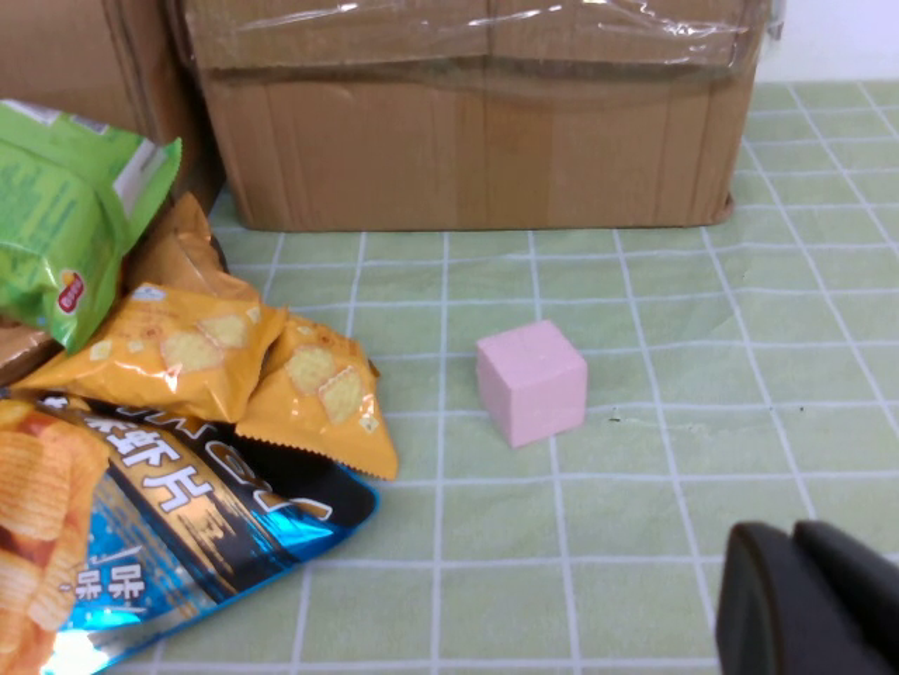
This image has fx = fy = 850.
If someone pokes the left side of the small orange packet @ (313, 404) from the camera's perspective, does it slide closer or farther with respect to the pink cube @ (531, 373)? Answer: closer
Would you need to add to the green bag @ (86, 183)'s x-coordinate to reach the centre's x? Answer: yes
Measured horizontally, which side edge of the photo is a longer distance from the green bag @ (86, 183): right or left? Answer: right
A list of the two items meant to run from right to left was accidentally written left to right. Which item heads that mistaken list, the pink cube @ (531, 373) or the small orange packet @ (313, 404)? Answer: the small orange packet
